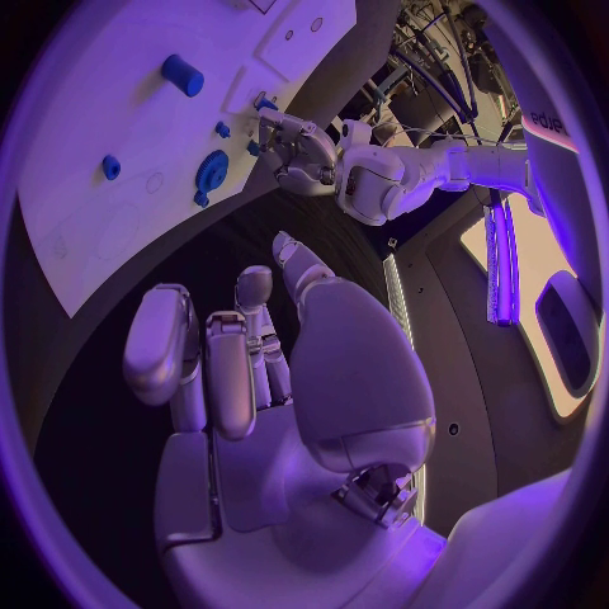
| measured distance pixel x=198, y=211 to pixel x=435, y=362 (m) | 1.814 |
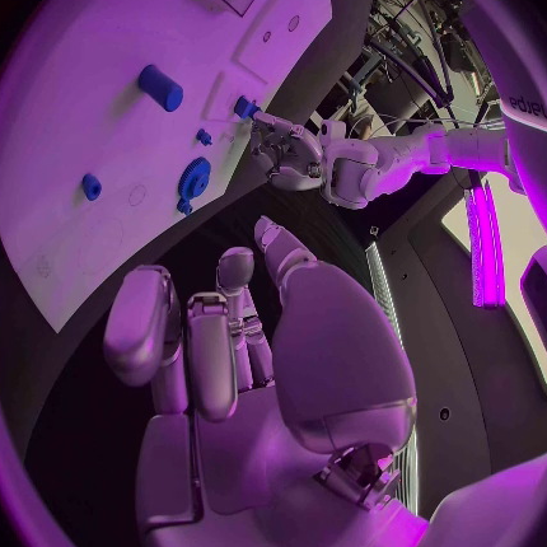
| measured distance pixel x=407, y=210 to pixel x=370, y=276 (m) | 1.089 |
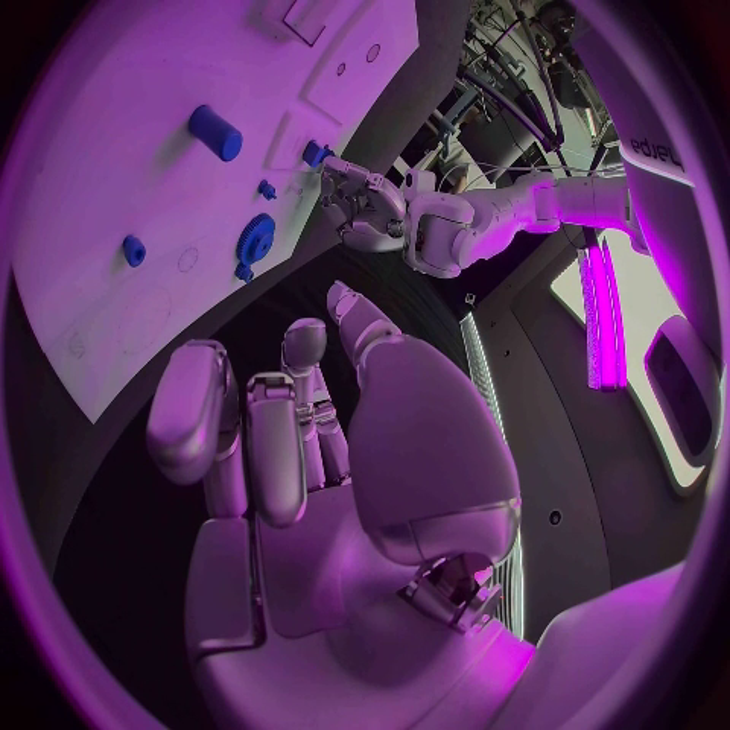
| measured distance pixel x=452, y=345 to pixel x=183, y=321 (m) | 2.393 |
